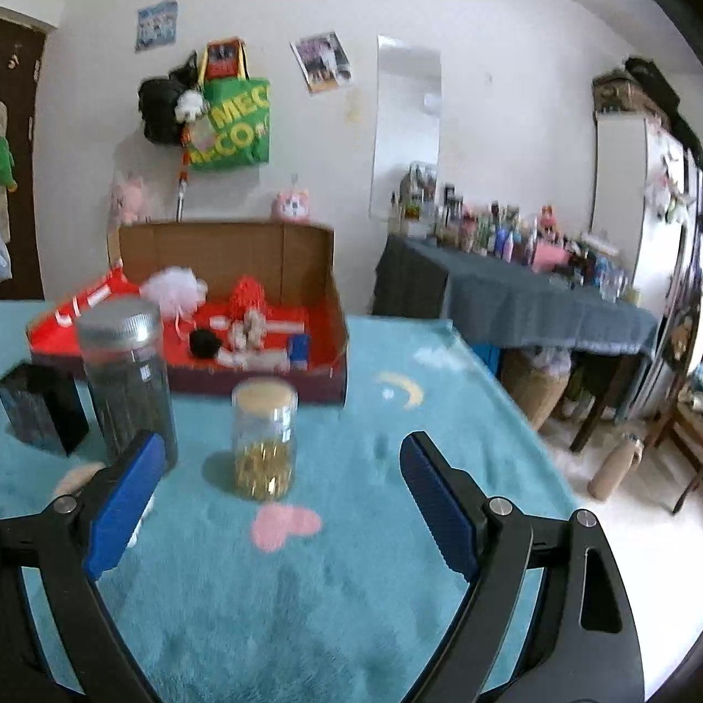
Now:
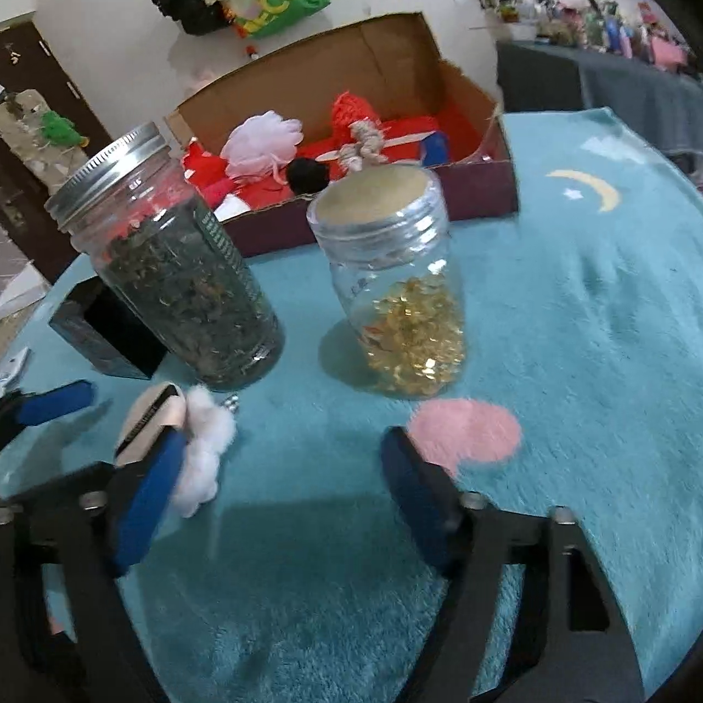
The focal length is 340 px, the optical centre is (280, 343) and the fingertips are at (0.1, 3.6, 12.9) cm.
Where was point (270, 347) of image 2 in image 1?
[171, 461]
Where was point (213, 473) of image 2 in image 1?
[136, 529]
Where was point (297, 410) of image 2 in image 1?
[189, 500]
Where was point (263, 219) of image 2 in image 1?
[176, 373]
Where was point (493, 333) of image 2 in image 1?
[310, 473]
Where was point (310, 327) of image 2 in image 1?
[196, 452]
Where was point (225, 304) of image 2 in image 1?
[160, 430]
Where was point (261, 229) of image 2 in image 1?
[172, 378]
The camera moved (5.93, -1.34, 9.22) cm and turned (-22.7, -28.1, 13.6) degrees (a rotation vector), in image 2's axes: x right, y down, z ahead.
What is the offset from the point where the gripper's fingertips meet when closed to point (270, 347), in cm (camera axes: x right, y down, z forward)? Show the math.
In image 1: (171, 461)
Lens distortion: too large to triangulate
Depth ≈ 17.1 cm
Right of the camera = (x - centre x) × depth / focal length = (270 - 280) × 17.1 / 340 = -0.5 cm
Down from the camera = (y - centre y) × depth / focal length = (347 - 343) × 17.1 / 340 = 0.2 cm
Offset = (right, down, depth) - fingertips = (-0.5, 0.2, 17.1) - (0.1, 3.6, 12.9) = (-0.6, -3.4, 4.2) cm
Between the fingers? no
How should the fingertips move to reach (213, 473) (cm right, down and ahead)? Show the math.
In image 1: (136, 529)
Lens distortion: too large to triangulate
Depth ≈ 13.2 cm
Right of the camera ≈ -2.8 cm
Down from the camera ≈ 5.4 cm
Offset = (right, down, depth) - fingertips = (-2.8, 5.4, 13.2) - (0.1, 3.6, 12.9) = (-2.9, 1.8, 0.3) cm
Between the fingers? maybe
